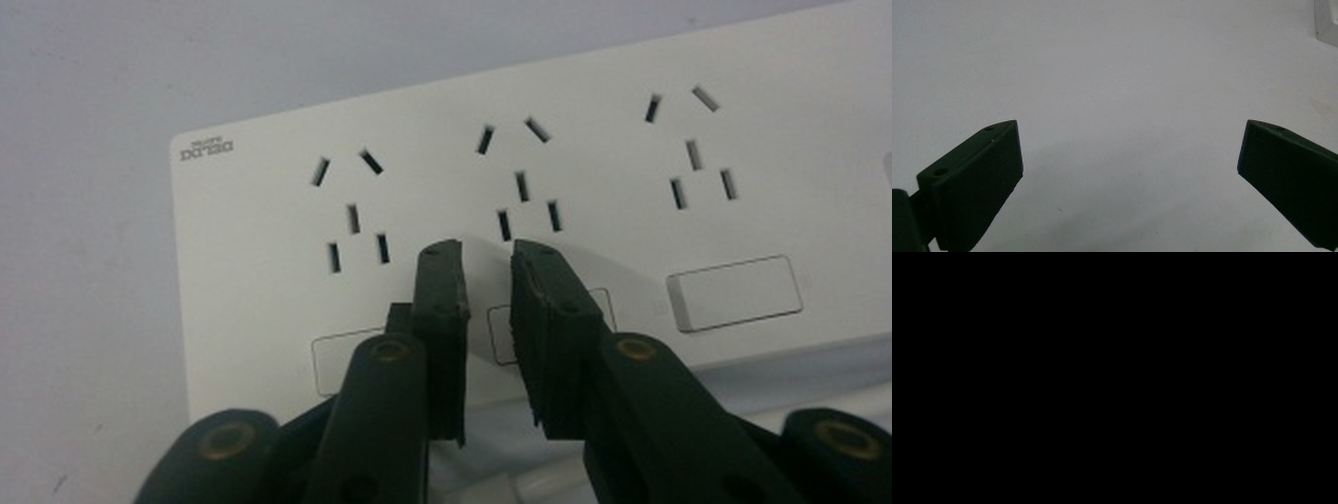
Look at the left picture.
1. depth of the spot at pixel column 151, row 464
0.137 metres
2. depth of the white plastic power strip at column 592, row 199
0.115 metres
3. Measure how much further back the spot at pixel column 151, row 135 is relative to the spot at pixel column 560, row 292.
0.080 metres
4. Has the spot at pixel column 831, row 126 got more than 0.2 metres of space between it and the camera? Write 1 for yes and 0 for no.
0
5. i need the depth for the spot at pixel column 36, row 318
0.147 metres
